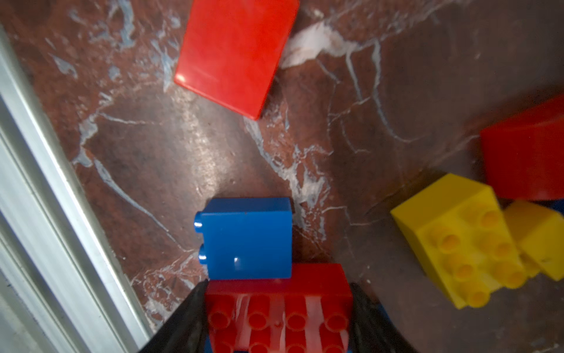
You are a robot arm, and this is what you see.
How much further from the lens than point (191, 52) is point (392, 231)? 3.7 cm
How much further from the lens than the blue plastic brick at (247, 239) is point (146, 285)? 2.9 cm
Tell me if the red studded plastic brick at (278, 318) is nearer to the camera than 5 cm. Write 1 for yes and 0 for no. 0
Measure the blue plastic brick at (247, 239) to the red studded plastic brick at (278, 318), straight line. 3.5 cm
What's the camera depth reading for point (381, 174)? 9.5 cm
